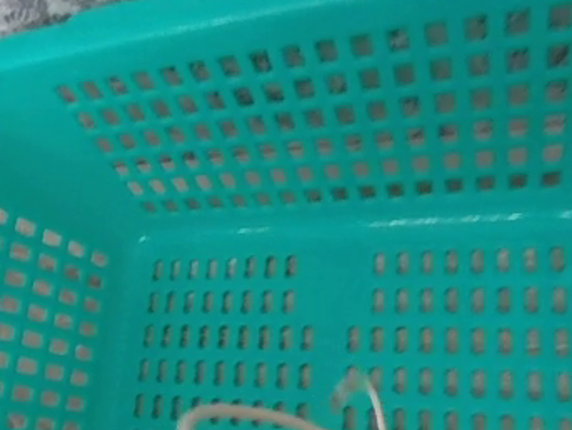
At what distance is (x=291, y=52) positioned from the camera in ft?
0.679

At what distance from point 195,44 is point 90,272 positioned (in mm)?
118

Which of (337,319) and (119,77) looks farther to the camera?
(337,319)

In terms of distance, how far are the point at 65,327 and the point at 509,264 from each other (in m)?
0.175

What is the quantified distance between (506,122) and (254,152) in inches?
3.39

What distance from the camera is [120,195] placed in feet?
0.902

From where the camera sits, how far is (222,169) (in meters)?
0.256

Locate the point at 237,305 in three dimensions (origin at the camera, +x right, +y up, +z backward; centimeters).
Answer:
(-2.0, -3.8, -27.0)

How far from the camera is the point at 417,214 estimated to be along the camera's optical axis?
258 mm

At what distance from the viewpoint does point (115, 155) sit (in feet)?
0.839

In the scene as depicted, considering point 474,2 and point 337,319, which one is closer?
point 474,2

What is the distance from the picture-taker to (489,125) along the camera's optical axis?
22.1 centimetres

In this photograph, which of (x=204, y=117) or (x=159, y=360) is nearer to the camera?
(x=204, y=117)

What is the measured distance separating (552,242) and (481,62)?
7.9 cm

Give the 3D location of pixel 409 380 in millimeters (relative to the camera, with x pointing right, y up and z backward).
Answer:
(45, -61, -239)

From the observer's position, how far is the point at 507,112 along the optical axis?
215 millimetres

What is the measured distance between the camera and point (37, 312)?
0.260 metres

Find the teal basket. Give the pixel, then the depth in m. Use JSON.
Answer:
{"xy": [17, 85], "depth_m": 0.226}
